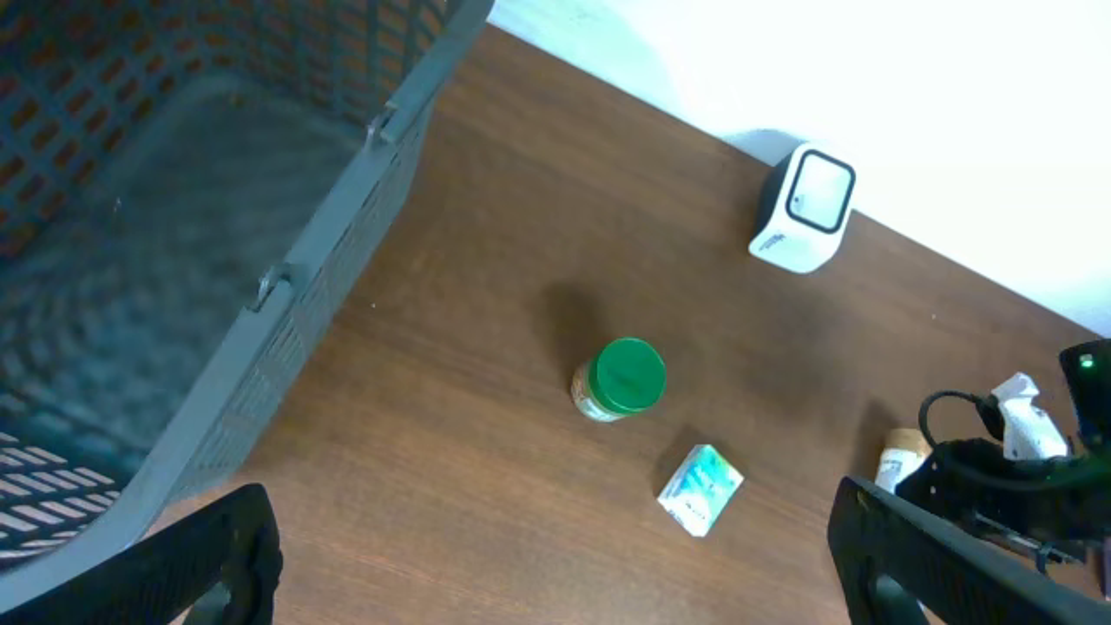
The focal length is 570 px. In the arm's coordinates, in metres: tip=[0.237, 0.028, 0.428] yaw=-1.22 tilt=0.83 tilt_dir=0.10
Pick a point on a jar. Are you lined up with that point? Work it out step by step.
Jar: at (618, 382)
Spot straight below the gripper: (422, 510)
Error right in the image ≈ 0.157 m
Error up in the image ≈ 0.110 m
Image right, in the arm's axes = (cos(yaw), sin(yaw)) = (cos(-1.22), sin(-1.22)) = (0.344, -0.939)
Image up, in the arm's axes = (-sin(yaw), cos(yaw)) = (0.939, 0.344)
Move = error right × image right + error up × image up = 0.157 × (0.344, -0.939) + 0.110 × (0.939, 0.344) = (0.157, -0.110) m
New position = tip + move = (0.237, 0.028) + (0.157, -0.110) = (0.394, -0.082) m
Length of the move = √(0.157² + (-0.110)²) = 0.192 m
Lined up (within 0.02 m)? 0.192 ≥ 0.02, so no
